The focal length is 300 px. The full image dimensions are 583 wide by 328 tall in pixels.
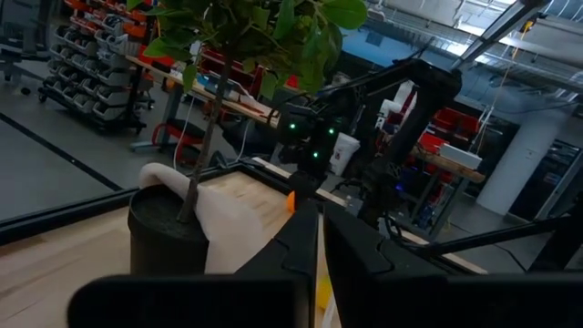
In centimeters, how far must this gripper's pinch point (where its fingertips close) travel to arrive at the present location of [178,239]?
23.7

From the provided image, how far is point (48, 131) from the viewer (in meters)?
2.834

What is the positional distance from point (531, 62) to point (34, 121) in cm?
603.6

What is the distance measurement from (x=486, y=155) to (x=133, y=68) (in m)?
5.283

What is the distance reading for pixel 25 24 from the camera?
3.444 meters

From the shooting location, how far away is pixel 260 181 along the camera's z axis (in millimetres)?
843

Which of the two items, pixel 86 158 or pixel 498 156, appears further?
pixel 498 156

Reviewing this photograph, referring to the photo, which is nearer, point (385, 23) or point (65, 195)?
point (65, 195)

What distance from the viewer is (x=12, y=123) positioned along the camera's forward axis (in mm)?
2714

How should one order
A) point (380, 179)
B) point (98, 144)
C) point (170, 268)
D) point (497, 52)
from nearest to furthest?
point (170, 268) < point (380, 179) < point (98, 144) < point (497, 52)

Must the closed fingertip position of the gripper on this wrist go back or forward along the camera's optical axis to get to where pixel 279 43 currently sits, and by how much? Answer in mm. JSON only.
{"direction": "forward", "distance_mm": 180}

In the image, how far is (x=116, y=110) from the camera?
3430 mm

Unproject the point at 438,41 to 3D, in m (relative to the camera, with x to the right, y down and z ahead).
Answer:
(2.139, -1.846, 4.313)

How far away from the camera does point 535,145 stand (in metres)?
4.482

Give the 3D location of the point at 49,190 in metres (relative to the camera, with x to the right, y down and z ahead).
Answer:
(-1.687, 0.168, 2.015)

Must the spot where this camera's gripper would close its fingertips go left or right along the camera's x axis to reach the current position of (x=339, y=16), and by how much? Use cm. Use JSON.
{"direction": "right", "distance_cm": 3.4}

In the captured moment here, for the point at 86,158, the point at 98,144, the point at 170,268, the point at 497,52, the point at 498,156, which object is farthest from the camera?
the point at 498,156

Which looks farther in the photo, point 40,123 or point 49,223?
point 40,123

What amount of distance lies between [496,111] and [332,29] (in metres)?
5.403

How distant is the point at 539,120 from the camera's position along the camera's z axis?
4452mm

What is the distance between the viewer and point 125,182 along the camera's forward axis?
8.227 ft

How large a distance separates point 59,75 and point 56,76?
5.5cm

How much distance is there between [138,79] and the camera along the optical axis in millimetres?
3567

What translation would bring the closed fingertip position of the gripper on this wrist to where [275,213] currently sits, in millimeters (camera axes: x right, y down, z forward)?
(-52, 90, 575)

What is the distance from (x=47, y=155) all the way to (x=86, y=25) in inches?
75.84

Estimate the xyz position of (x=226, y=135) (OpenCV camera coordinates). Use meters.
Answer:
(-0.801, -0.373, 3.517)

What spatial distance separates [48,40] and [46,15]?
0.282 m
